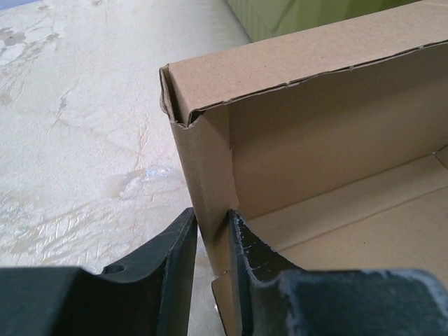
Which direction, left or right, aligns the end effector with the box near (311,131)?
Right.
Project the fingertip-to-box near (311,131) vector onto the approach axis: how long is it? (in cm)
2.8 cm.
